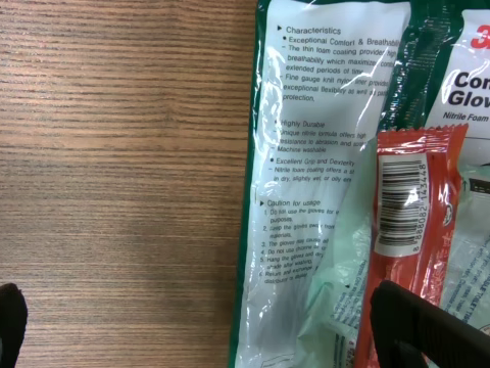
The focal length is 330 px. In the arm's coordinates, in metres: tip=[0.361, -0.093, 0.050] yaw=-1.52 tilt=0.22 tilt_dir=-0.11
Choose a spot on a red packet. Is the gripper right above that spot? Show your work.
Red packet: at (412, 204)
Going straight down, the gripper lands at: (192, 226)
Error right in the image ≈ 0.066 m
Error up in the image ≈ 0.026 m
Image right, in the arm's axes = (cos(yaw), sin(yaw)) = (cos(-1.52), sin(-1.52)) = (0.051, -0.999)
Image up, in the arm's axes = (-sin(yaw), cos(yaw)) = (0.999, 0.051)
Move = error right × image right + error up × image up = 0.066 × (0.051, -0.999) + 0.026 × (0.999, 0.051) = (0.029, -0.065) m
Goal = tip + move = (0.361, -0.093) + (0.029, -0.065) = (0.390, -0.158) m
Distance to move = √(0.029² + (-0.065)²) = 0.071 m
Lined up (within 0.02 m)? 0.071 ≥ 0.02, so no
